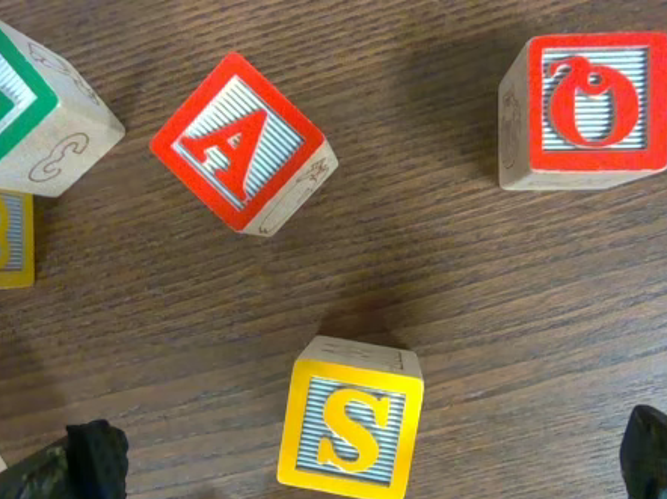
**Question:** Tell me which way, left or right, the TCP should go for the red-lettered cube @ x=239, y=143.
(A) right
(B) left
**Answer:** B

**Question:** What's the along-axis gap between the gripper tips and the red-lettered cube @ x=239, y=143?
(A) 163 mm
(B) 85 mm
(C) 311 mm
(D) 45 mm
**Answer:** D

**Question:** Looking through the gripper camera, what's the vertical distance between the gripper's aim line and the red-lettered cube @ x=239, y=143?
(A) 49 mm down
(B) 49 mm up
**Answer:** B

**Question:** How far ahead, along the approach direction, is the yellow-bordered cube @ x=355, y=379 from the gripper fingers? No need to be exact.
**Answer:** 18 mm

